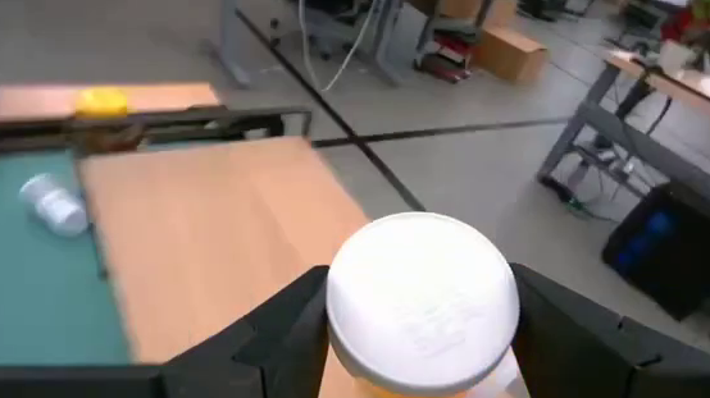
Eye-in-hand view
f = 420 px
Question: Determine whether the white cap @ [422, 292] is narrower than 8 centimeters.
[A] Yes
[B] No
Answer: A

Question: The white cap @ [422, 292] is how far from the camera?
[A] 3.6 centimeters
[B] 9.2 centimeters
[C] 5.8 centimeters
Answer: B

